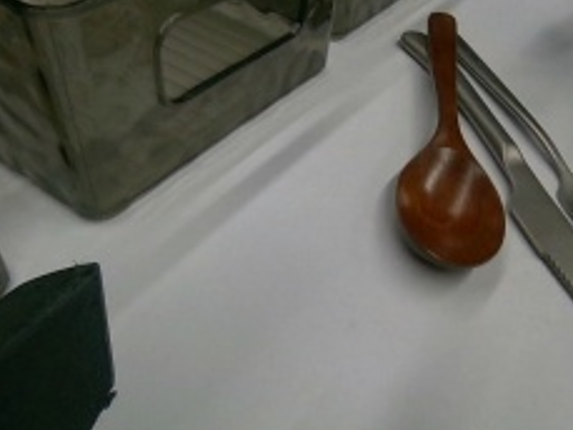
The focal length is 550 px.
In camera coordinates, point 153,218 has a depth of 20.1 cm.
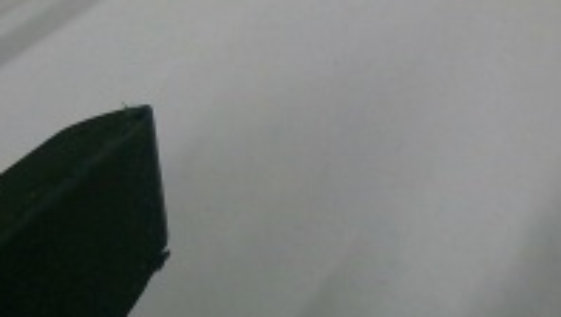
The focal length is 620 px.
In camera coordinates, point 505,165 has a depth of 15.3 cm.
